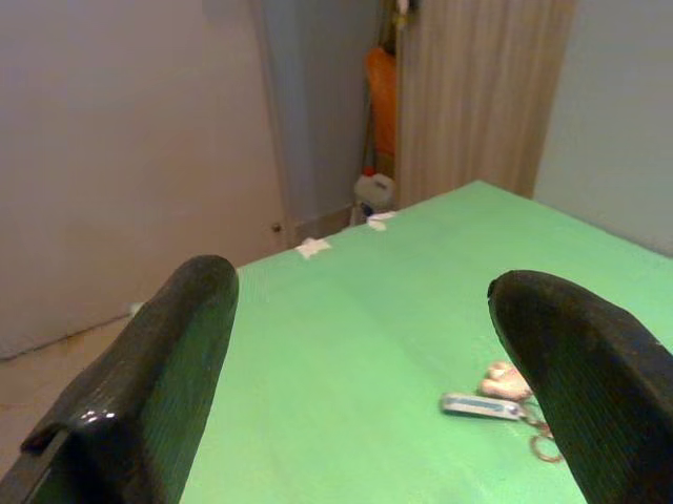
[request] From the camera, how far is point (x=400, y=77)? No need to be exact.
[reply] ~1.02 metres
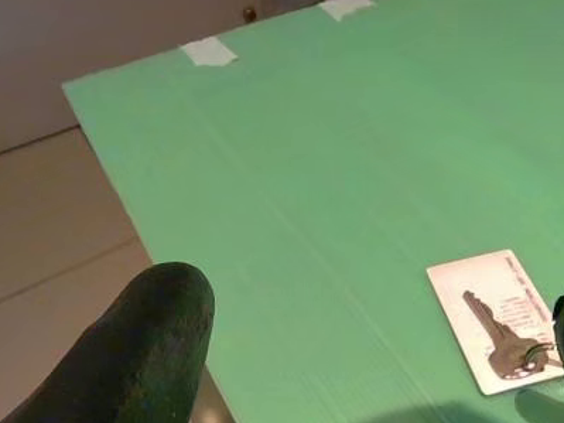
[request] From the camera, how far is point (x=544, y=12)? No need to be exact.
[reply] ~0.50 metres
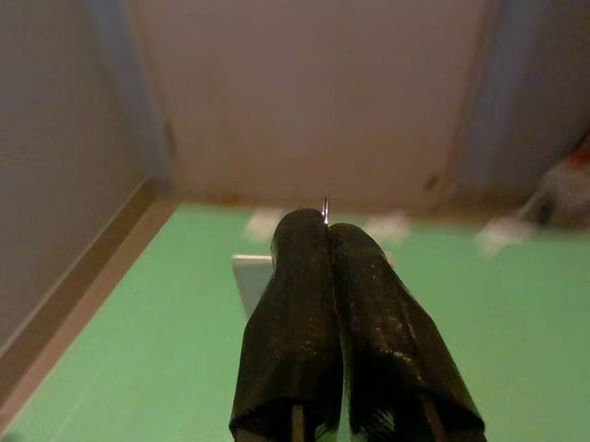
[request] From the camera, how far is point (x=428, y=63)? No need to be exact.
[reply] ~0.90 metres
